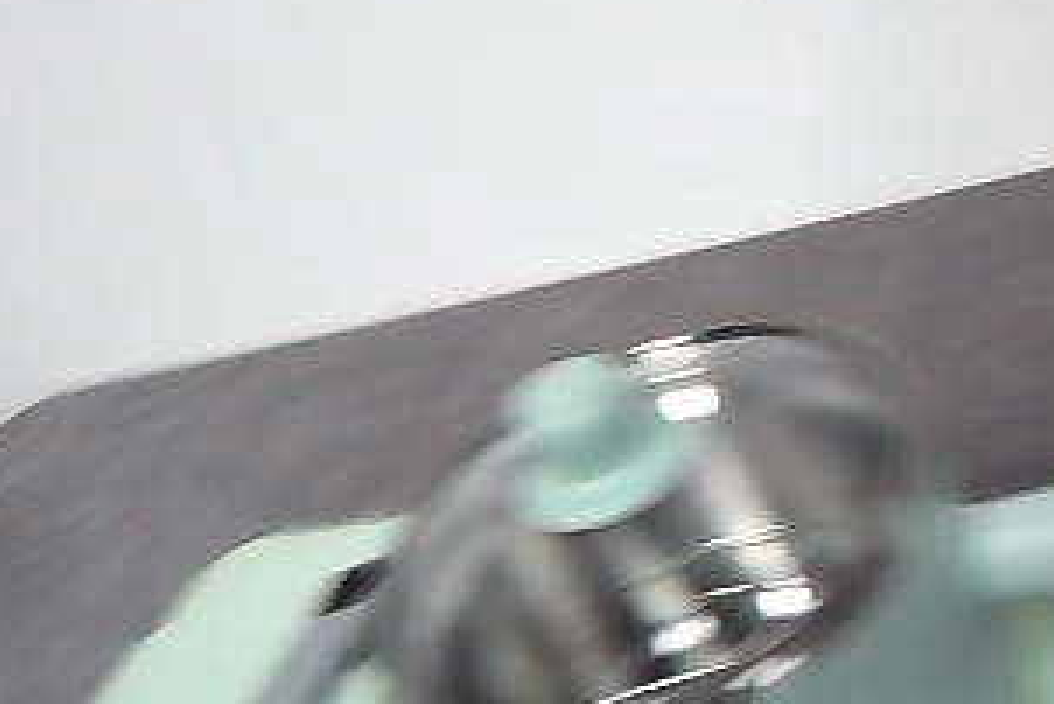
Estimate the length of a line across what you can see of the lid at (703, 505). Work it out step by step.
Physical span ≈ 14.8 cm
Edges: (378, 641), (902, 423)
Span in the image = √((902 − 378)² + (641 − 423)²) = 568 px
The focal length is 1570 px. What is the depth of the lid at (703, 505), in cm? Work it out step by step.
Distance from the camera = focal length × physical span ÷ span in the image = 1570 × 14.8 ÷ 568 = 40.9 cm
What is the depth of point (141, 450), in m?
0.982
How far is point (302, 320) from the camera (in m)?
1.013
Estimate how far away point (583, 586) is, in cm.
41.0
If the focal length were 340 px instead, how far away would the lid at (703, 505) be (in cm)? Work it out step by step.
Distance from the camera = focal length × physical span ÷ span in the image = 340 × 14.8 ÷ 568 = 8.9 cm
